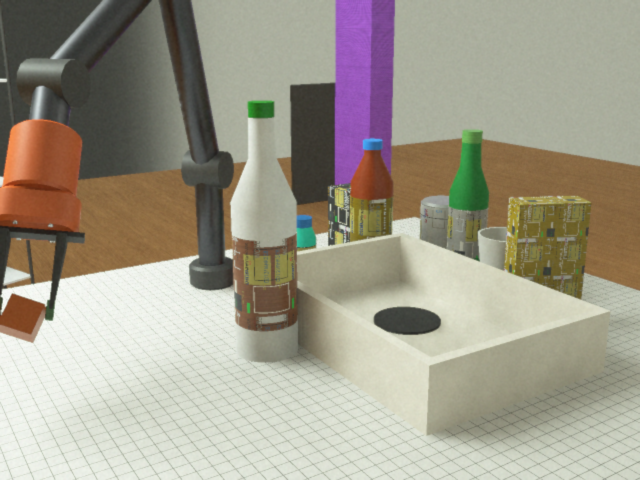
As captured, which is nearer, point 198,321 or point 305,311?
point 305,311

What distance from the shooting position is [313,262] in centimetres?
103.9

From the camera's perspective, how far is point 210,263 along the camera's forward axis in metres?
1.10

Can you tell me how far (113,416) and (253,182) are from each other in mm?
289

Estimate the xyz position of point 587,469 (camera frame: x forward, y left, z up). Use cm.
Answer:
(65.4, -23.9, -20.5)

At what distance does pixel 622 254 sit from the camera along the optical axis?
11.454 ft

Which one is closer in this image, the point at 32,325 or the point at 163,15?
the point at 32,325

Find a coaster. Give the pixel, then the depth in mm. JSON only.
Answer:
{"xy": [407, 320], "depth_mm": 969}

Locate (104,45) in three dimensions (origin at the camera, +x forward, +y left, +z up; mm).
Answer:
(855, 252, 228)

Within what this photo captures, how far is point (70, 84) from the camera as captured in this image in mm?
818

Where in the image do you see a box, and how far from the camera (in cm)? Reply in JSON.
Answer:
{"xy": [548, 241], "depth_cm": 92.9}

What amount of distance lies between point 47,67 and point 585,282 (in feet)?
2.70

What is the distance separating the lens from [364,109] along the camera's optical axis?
7.899 feet

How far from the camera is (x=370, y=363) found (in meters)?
0.78

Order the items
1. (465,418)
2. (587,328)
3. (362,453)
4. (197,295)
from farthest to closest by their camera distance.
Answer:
(197,295), (587,328), (465,418), (362,453)

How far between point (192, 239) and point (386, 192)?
9.023 ft

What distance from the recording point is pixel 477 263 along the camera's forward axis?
3.222 feet

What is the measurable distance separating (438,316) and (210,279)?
34.4 centimetres

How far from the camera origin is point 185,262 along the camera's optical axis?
1.23m
